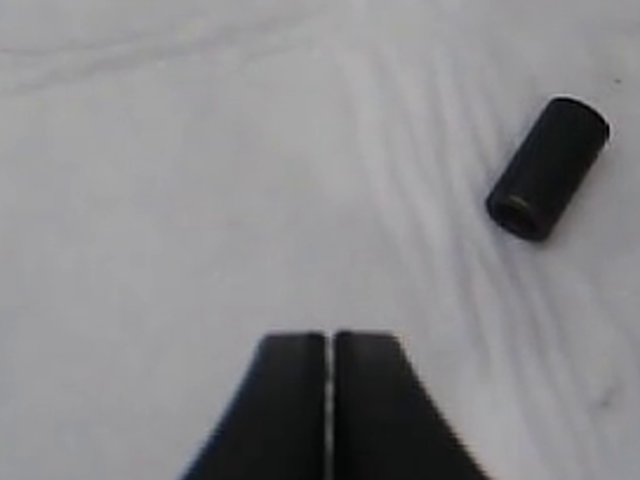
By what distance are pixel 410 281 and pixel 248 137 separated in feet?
0.173

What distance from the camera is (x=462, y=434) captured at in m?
0.275

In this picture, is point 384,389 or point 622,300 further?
point 622,300

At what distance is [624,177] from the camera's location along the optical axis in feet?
0.982

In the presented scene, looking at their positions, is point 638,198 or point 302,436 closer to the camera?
point 302,436

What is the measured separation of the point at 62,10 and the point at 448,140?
0.336 ft

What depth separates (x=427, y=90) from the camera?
296 mm

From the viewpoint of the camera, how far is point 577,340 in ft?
0.937

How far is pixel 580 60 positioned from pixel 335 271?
3.54 inches

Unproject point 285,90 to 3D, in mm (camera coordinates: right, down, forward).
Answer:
(-9, -38, 290)

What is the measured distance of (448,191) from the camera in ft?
0.952

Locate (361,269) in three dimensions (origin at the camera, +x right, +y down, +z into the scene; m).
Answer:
(0.010, 0.007, 0.281)

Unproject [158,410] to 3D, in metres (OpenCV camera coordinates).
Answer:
(-0.036, 0.037, 0.264)

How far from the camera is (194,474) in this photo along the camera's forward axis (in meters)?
0.090

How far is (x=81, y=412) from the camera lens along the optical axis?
0.857 feet

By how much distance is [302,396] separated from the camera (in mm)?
102

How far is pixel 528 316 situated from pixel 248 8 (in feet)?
0.342

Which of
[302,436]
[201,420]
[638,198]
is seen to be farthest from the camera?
[638,198]

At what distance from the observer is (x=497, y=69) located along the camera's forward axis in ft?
0.990

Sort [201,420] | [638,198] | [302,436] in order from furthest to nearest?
[638,198]
[201,420]
[302,436]

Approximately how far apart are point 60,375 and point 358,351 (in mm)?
164

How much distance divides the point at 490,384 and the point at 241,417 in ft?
0.616

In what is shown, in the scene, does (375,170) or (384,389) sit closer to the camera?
(384,389)
